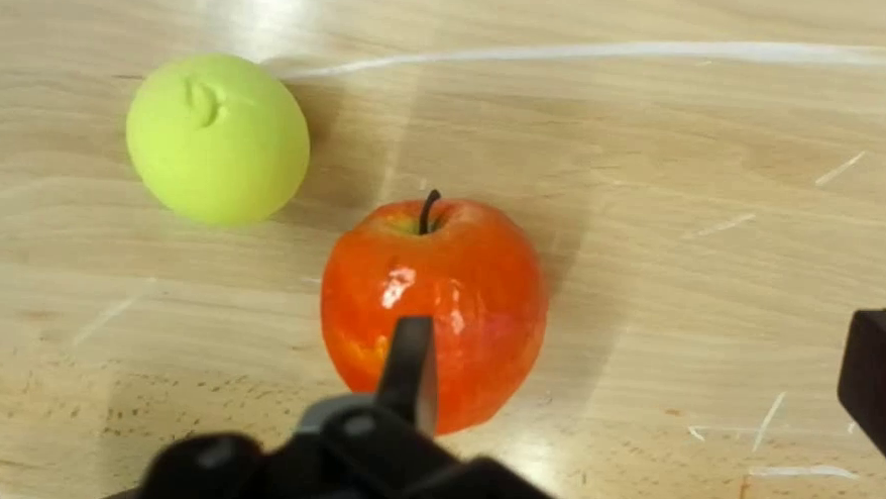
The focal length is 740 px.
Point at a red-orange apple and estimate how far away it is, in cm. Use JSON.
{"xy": [449, 279], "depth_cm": 22.8}
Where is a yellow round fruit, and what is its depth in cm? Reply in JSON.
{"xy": [216, 142], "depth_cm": 24.2}
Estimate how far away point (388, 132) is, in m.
0.287
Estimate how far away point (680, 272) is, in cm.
28.2
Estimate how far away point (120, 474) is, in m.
0.369
